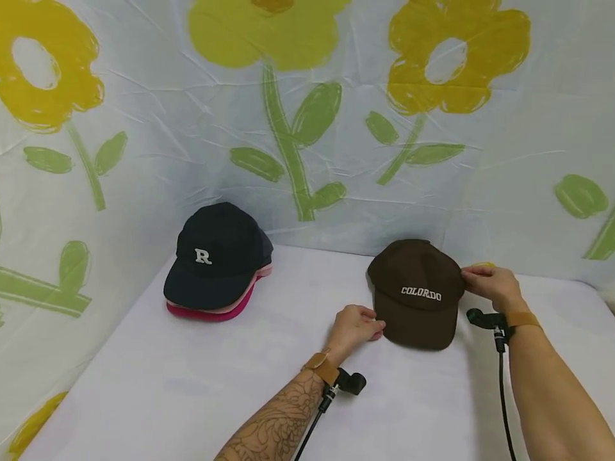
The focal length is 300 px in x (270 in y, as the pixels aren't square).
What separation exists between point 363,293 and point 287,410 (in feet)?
1.092

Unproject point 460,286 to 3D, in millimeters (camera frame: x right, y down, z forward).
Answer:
(313, 127, 619)

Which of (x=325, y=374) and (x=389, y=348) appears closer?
(x=325, y=374)

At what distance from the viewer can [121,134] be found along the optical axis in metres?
0.521

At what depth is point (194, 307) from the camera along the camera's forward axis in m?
0.589

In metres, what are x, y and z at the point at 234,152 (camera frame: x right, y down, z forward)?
(-0.148, -0.174, 0.603)

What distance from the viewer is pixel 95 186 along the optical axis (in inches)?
19.86

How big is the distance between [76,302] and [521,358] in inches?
27.18

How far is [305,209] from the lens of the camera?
2.235 feet

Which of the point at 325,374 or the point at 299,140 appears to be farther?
the point at 299,140

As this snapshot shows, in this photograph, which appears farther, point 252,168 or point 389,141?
point 252,168

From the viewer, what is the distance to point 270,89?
49.9 centimetres

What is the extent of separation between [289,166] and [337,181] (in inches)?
4.11

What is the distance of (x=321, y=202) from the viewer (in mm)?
657

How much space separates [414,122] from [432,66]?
0.296 ft

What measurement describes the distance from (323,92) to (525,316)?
1.661 feet

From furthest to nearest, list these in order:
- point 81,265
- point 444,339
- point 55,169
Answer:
point 444,339
point 81,265
point 55,169

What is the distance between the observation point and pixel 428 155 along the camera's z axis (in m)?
0.536

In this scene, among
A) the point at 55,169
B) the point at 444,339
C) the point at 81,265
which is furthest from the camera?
the point at 444,339

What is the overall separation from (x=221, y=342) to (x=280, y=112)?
492mm

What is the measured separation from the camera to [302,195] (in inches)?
25.79

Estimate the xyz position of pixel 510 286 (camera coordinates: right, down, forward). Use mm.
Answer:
(352, 107, 527)

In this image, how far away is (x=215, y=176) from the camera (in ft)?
2.155
